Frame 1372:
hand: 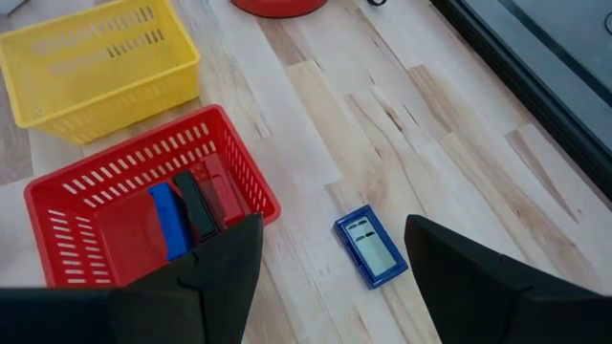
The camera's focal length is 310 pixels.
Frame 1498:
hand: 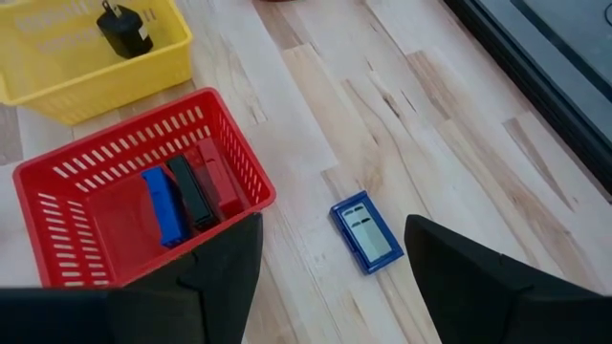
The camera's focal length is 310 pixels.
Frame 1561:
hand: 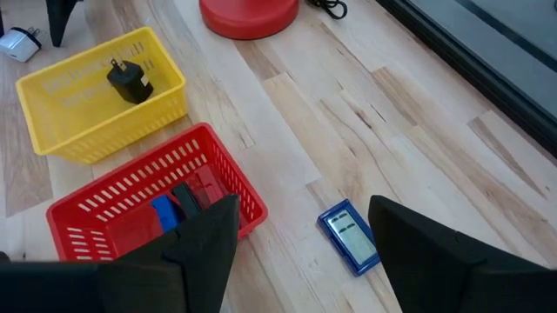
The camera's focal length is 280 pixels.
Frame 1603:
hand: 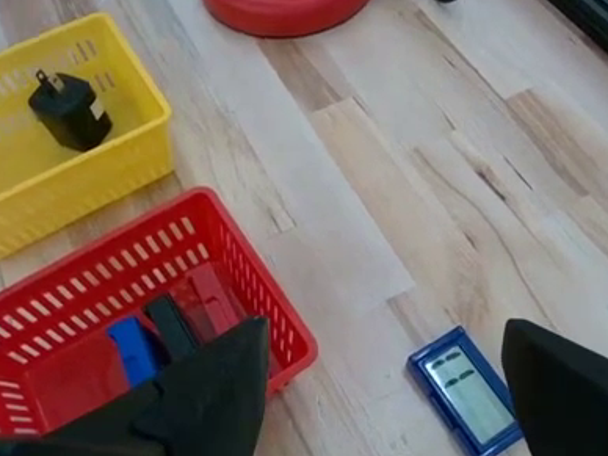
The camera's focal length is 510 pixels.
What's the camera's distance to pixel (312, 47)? 402mm
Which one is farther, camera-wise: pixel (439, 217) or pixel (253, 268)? pixel (439, 217)
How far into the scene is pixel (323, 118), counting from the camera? 365mm
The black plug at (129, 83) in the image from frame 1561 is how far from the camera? 322mm
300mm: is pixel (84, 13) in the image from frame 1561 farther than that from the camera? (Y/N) Y
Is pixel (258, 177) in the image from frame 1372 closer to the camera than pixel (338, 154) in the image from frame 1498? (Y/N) Y
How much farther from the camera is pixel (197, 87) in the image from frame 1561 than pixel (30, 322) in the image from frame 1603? 95mm
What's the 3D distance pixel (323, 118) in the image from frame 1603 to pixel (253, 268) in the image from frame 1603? 154mm
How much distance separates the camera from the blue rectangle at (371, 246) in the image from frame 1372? 260mm
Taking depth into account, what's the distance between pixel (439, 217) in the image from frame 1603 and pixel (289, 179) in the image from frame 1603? 101mm
